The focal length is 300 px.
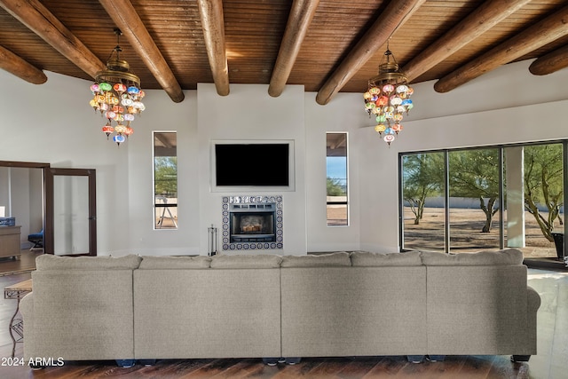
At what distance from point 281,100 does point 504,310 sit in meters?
5.53

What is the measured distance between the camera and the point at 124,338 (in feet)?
8.23

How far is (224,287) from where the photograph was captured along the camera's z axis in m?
2.54

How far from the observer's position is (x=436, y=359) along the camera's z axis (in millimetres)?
2613

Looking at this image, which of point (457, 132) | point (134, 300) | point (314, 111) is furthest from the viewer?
point (314, 111)

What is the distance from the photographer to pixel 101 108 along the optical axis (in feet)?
14.6

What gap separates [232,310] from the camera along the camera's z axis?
8.33ft

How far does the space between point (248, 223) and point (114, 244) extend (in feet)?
10.3

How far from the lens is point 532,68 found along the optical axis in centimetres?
557

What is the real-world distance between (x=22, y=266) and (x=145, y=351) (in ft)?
18.6

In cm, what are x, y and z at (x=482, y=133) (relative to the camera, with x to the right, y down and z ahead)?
(405, -114, 605)

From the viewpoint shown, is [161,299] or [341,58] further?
[341,58]

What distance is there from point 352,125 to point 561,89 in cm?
396

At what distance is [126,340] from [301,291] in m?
1.54

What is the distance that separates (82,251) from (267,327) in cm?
587

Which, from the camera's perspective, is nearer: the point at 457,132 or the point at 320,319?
the point at 320,319

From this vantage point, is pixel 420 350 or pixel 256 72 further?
pixel 256 72

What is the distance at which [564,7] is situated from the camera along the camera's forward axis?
13.0 ft

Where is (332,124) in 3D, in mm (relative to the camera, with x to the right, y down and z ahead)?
(1228, -1645, 7527)

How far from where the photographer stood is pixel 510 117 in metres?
5.75

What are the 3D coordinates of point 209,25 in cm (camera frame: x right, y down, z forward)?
(-92, -201, 363)

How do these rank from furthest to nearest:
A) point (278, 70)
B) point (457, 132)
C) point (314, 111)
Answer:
point (314, 111) > point (457, 132) > point (278, 70)

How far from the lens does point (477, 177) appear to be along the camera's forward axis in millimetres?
6473
